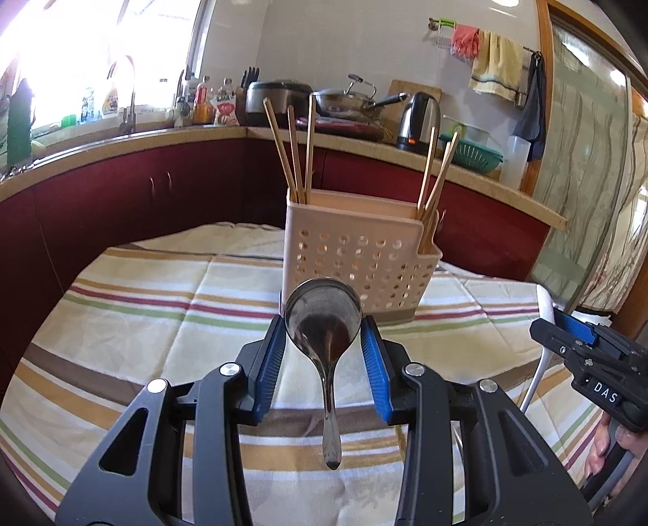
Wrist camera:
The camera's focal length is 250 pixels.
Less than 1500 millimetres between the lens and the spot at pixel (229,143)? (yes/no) Yes.
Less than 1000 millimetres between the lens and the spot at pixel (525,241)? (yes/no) Yes.
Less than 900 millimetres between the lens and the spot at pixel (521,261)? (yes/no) Yes.
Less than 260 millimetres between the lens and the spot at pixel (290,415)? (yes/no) Yes.
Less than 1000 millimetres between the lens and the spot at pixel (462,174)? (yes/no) Yes.
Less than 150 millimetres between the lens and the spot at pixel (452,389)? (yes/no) Yes.
